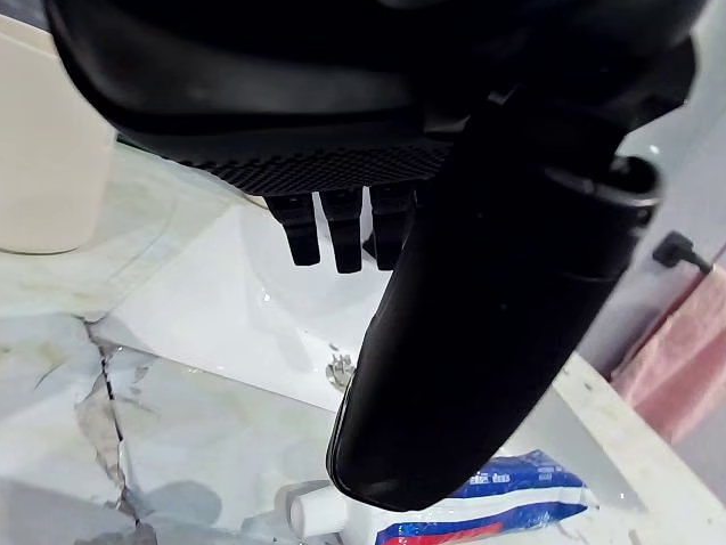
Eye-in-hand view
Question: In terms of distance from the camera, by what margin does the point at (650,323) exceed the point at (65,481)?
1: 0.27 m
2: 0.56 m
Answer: 2

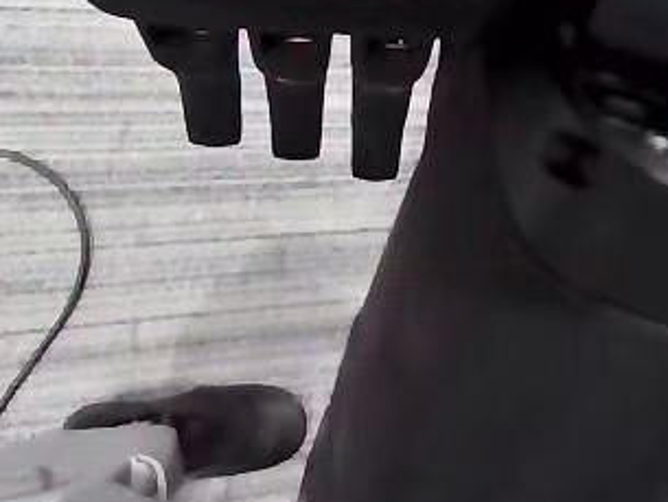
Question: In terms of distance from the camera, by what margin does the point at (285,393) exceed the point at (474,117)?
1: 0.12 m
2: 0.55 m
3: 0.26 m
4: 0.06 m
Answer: 2

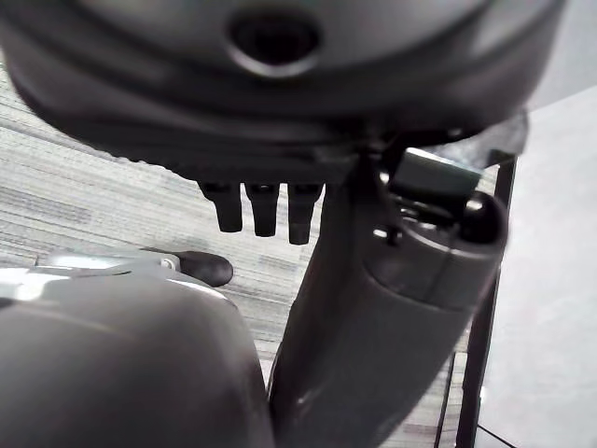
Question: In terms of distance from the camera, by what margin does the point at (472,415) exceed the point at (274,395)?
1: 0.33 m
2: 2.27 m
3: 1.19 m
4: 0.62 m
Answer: 4

